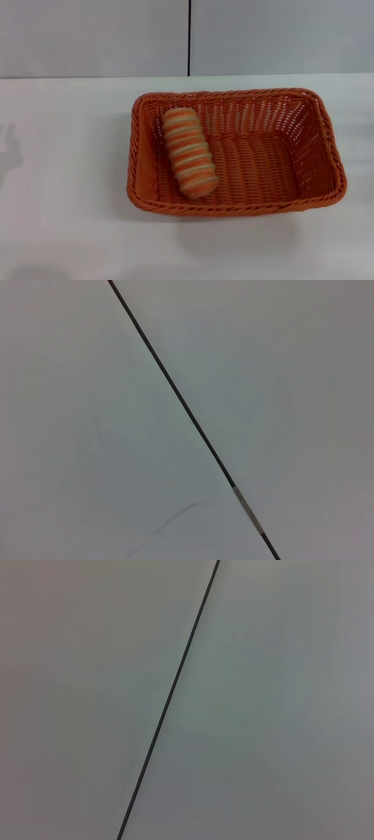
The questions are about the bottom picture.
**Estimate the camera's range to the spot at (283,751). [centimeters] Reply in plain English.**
The camera sees the spot at (283,751) at a depth of 41.8 centimeters.

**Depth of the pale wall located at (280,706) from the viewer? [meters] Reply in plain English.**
The camera sees the pale wall located at (280,706) at a depth of 0.435 meters.

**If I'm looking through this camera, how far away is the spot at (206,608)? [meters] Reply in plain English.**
The distance between the lens and the spot at (206,608) is 0.478 meters.

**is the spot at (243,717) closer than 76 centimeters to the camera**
Yes.

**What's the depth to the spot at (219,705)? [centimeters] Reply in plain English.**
The spot at (219,705) lies at roughly 43.4 centimeters from the camera.

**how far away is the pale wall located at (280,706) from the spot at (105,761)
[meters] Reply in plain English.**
The pale wall located at (280,706) lies at a distance from the spot at (105,761) of about 0.218 meters.

